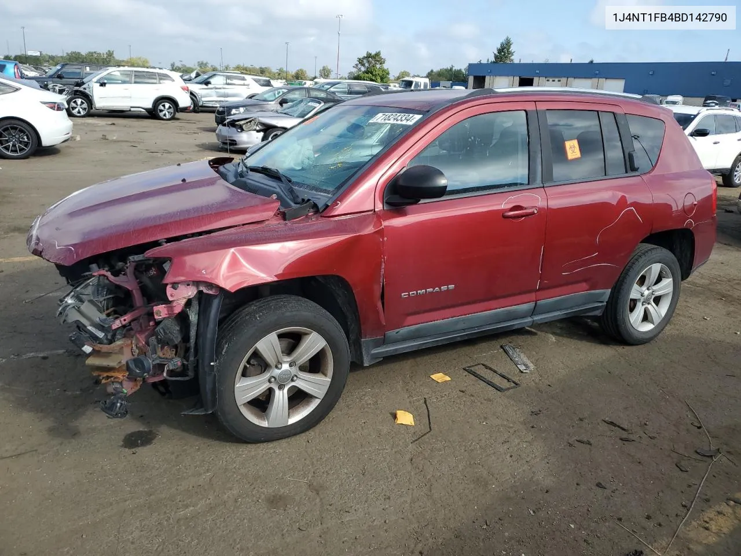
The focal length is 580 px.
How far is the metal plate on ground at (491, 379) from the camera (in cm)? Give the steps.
Opposite edges: (463, 368), (519, 385)
True size ≈ 40.4 cm
Apparent size = √((519 - 463)² + (385 - 368)²) = 59 px
Distance = focal length × true size / apparent size = 580 × 40.4 / 59 = 397.2 cm
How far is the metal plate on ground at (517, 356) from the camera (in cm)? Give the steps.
Opposite edges: (506, 344), (529, 372)
True size ≈ 27.4 cm
Apparent size = √((529 - 506)² + (372 - 344)²) = 36 px
Distance = focal length × true size / apparent size = 580 × 27.4 / 36 = 441.4 cm
